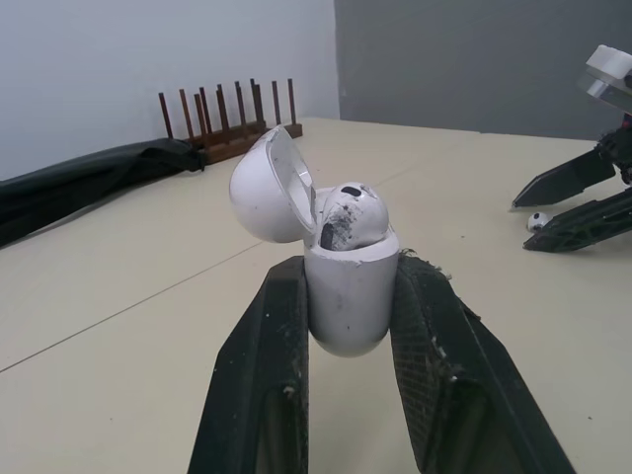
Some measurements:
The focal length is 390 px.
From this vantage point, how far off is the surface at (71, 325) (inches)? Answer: Around 9.8 in
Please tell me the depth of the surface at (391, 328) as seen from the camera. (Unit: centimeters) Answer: Around 8.6 cm
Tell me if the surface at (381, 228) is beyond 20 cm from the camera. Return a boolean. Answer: False
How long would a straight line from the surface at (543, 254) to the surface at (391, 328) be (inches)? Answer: Around 8.7 in
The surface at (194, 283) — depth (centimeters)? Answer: Around 27.8 cm
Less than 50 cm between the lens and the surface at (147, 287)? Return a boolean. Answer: True
